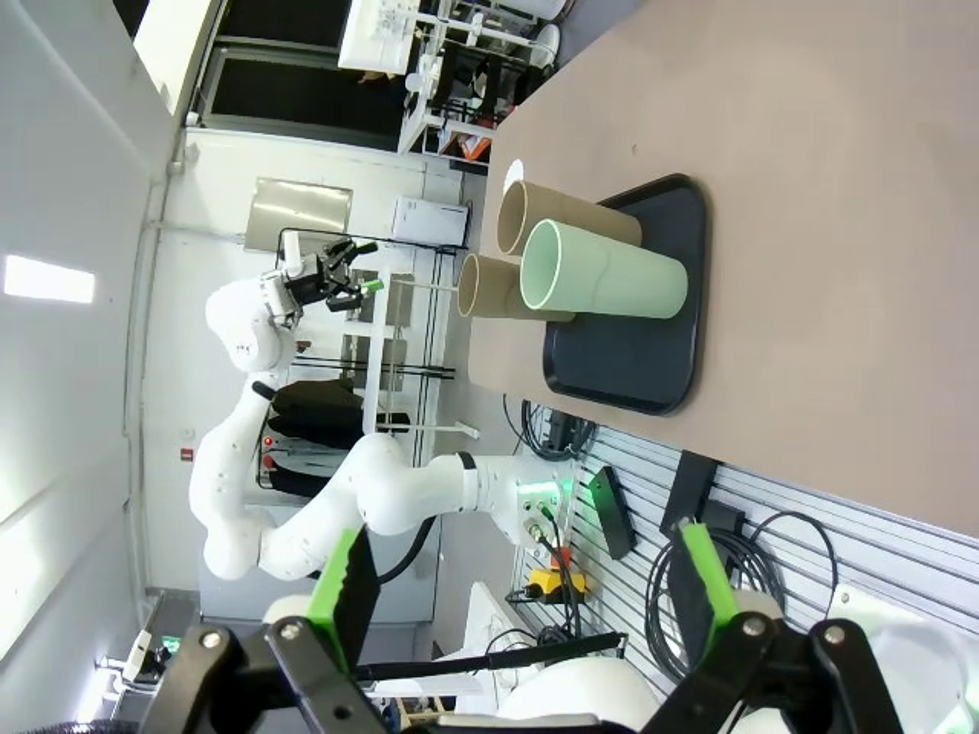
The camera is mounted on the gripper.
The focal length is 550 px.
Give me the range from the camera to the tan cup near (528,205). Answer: Roughly 21.9 in.
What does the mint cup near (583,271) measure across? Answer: Around 2.9 in across.
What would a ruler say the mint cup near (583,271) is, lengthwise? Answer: Estimated 6.7 in.
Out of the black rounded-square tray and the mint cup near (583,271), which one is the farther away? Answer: the black rounded-square tray
